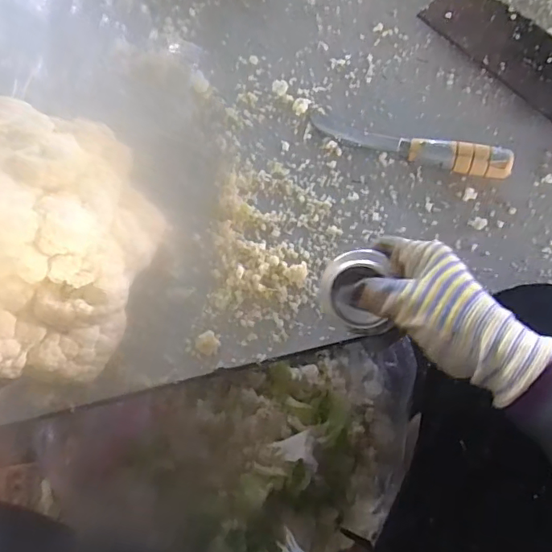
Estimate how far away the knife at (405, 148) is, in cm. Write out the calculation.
Opposite edges: (312, 125), (514, 161)
Actual size across the view: about 18.0 cm
Size in pixels = sqrt((514 - 312)^2 + (161 - 125)^2) = 205 px
Focal length: about 510 px
Depth = focal length * actual size / size in pixels = 510 * 18.0 / 205 = 44.8 cm
